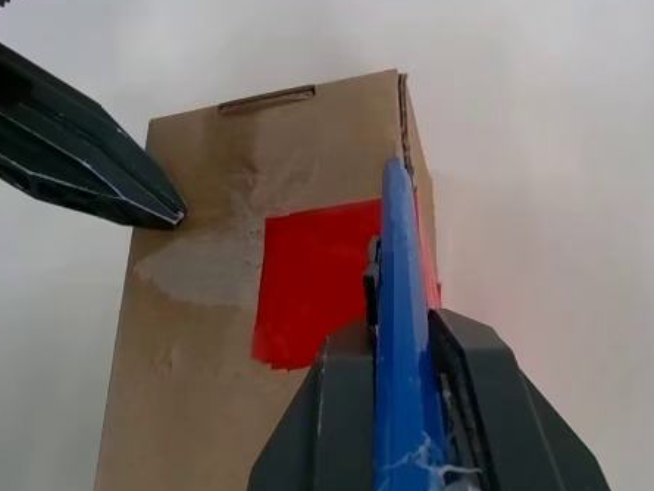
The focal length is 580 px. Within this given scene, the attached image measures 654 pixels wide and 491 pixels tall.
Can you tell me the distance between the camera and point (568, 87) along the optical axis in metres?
0.23

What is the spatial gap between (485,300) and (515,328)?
14mm

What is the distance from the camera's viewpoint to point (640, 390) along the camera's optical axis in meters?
0.17

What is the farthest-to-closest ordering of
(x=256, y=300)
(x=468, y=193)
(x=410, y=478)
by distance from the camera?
1. (x=468, y=193)
2. (x=256, y=300)
3. (x=410, y=478)

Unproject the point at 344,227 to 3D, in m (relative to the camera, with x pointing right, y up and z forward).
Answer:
(0.005, 0.005, 0.159)

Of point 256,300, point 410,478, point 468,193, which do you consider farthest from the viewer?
point 468,193

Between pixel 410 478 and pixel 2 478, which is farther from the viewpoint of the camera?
pixel 2 478

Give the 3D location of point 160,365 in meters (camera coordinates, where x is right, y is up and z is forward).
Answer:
(-0.045, -0.033, 0.158)

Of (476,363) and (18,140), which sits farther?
(18,140)

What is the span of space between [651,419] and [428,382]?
5.23 inches

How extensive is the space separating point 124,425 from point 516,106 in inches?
7.26

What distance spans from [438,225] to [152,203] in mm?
104

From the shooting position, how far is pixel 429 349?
3.02 inches

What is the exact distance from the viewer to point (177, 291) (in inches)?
6.60

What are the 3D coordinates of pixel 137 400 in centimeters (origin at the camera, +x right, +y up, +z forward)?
(-5.0, -4.1, 15.5)

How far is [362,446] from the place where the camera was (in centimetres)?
6.2

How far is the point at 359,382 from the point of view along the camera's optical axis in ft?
0.23

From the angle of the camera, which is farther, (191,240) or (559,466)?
(191,240)

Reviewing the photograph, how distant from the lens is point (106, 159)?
169 millimetres

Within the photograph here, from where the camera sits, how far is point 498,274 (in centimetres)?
20.1

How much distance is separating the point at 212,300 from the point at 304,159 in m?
0.05

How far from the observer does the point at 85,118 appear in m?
0.17

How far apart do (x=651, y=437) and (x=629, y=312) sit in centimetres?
4.1
